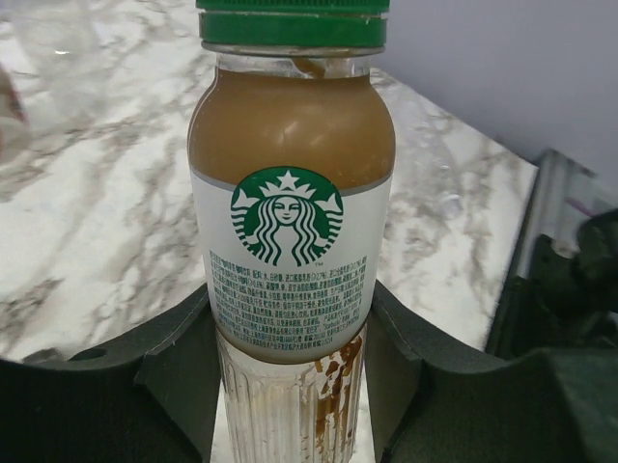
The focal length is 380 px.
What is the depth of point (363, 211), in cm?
8.7
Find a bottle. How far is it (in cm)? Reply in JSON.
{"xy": [291, 147], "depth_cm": 7.5}
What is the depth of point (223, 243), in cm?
8.9
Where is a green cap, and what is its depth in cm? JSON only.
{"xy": [252, 23], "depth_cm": 6.9}
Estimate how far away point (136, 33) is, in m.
0.527
